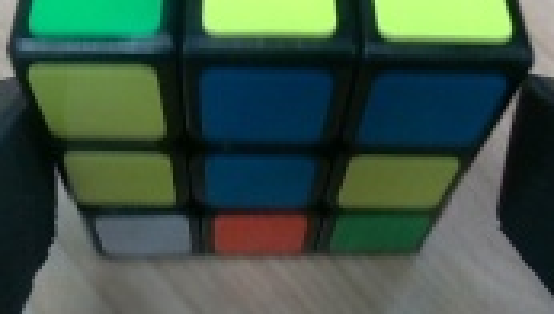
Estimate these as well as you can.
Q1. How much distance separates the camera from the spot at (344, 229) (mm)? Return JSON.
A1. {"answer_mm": 99}

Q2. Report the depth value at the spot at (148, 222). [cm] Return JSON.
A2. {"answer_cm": 9.5}

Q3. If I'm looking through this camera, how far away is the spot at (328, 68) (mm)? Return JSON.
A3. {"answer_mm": 69}

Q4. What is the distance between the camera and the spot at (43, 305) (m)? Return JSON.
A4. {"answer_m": 0.114}

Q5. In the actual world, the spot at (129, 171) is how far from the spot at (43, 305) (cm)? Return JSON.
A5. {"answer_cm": 4.2}

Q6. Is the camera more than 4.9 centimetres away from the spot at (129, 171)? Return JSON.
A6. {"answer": true}

